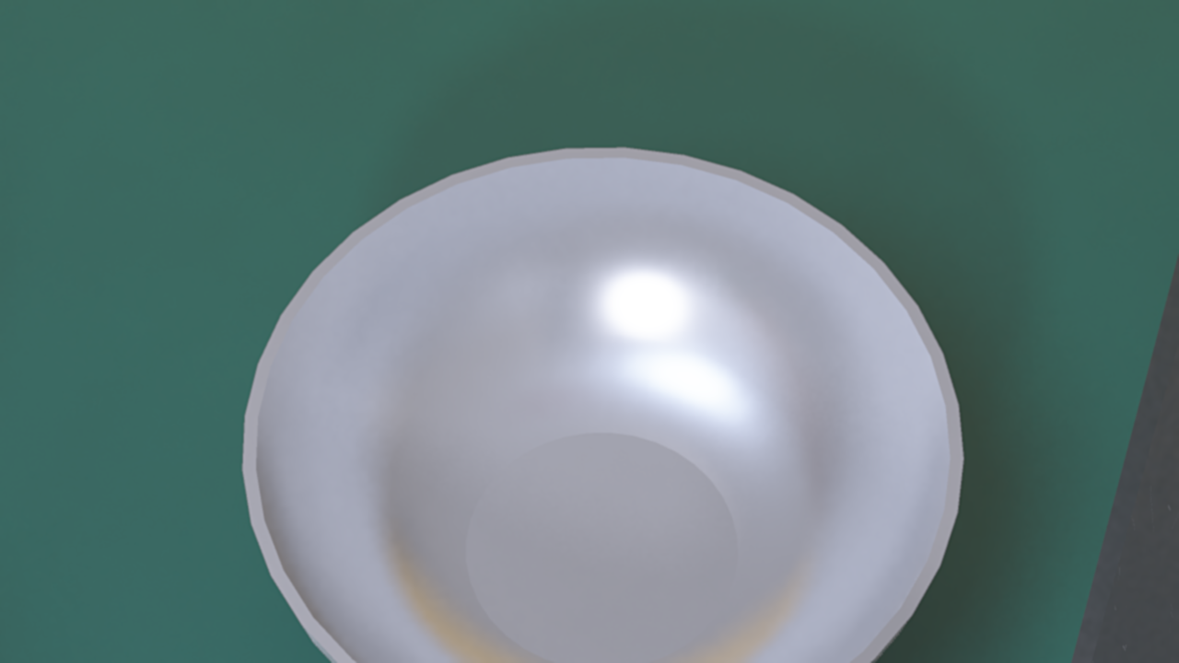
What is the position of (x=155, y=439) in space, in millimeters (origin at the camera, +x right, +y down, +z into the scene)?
(-108, 27, 828)

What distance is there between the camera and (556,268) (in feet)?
2.70

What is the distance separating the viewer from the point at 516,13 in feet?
2.96

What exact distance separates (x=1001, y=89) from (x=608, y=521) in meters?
0.17

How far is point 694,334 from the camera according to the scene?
82.6 centimetres

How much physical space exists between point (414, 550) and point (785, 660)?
94 millimetres

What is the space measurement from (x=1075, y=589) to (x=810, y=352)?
0.282 feet

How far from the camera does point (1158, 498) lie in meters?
0.38

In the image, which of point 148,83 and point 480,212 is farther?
point 148,83

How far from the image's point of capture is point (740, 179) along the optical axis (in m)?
0.80

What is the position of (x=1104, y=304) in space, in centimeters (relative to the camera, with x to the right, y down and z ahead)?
(13.2, -0.7, 85.0)

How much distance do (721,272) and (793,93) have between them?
0.09m

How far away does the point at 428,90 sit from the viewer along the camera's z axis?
88.7cm

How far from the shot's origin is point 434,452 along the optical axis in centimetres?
81.6

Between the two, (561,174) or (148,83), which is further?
(148,83)

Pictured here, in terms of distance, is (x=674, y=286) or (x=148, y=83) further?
(x=148, y=83)

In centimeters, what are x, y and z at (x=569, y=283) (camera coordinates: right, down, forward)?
(-0.5, -1.2, 82.6)

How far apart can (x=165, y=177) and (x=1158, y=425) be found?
52.8cm

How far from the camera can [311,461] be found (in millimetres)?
790

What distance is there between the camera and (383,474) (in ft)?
2.65

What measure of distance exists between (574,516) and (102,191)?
0.16 meters
